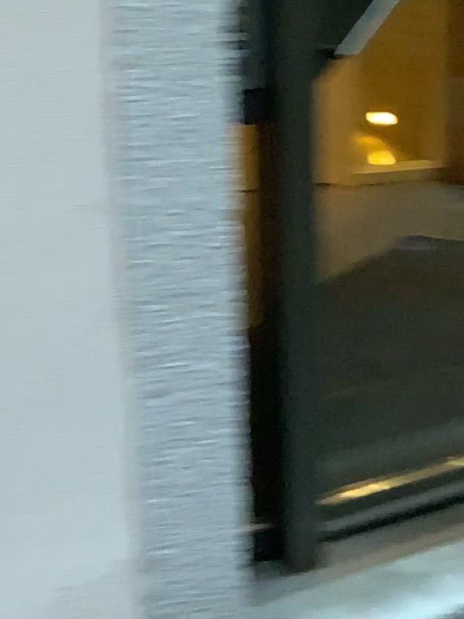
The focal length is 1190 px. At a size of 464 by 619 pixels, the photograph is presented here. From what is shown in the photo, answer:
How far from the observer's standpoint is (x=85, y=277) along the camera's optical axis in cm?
151

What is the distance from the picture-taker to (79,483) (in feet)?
5.25

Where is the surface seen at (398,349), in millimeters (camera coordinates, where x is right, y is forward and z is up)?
(436, 3148, -106)

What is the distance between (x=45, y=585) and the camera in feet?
5.32

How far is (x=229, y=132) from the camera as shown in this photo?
1561 mm

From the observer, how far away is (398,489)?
236cm

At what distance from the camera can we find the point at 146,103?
1.49 m

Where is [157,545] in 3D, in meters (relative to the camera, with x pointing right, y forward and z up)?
(-0.11, 1.69, -0.33)

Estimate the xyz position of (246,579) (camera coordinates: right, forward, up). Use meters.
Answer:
(0.02, 2.03, -0.46)

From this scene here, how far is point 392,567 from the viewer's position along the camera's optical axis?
2.11 m

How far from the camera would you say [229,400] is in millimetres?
1679

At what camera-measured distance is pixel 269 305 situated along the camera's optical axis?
6.44ft
